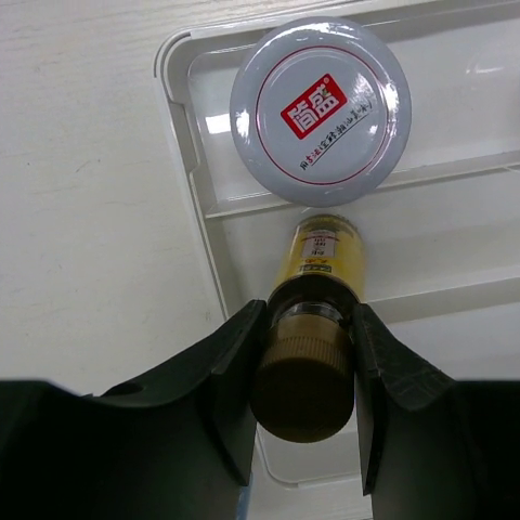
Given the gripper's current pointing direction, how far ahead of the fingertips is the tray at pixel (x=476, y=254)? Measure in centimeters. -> 9.2 centimeters.
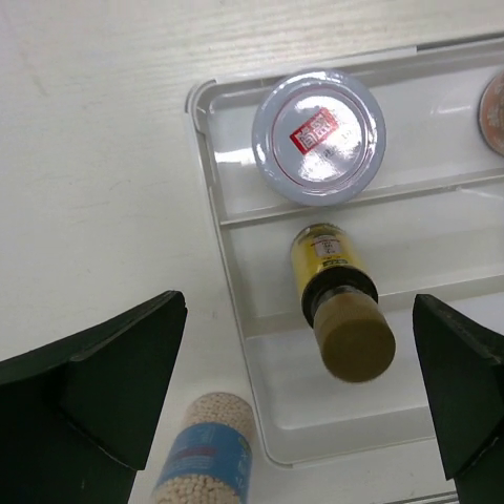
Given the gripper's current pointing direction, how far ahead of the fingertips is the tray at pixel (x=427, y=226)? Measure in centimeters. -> 12.6 centimeters.
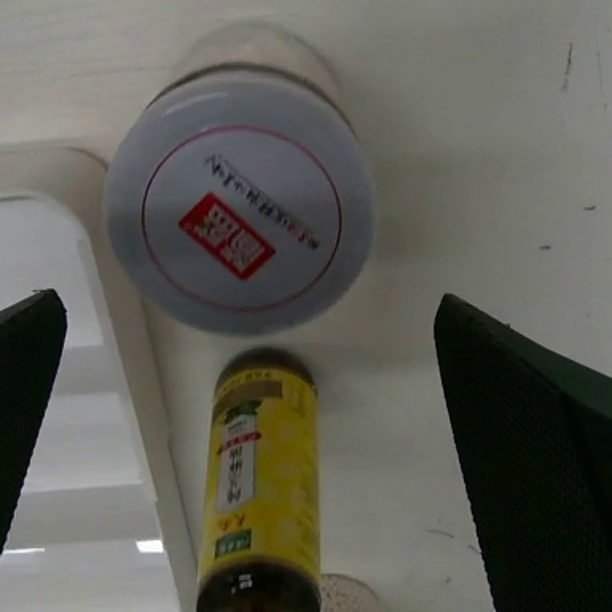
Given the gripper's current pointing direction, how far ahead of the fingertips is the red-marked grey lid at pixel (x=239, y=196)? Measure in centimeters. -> 1.2 centimeters.
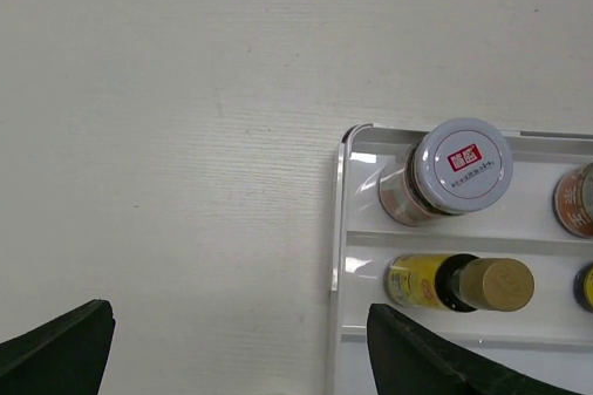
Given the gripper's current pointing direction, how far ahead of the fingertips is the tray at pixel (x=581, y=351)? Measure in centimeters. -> 10.5 centimeters.
